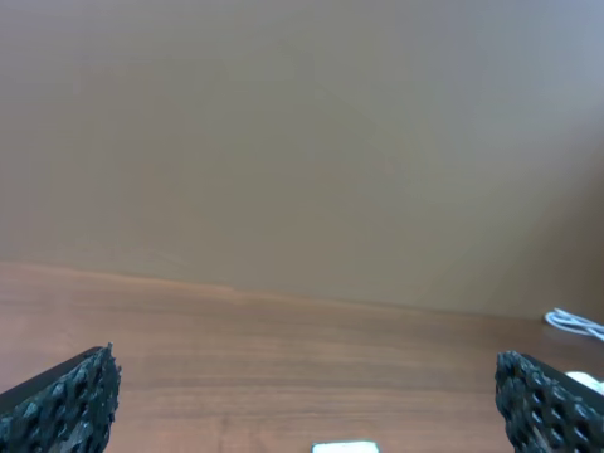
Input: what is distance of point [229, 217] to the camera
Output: Roughly 24.7 in.
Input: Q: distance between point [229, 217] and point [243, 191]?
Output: Roughly 1.8 in.
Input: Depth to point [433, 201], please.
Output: Roughly 27.7 in.
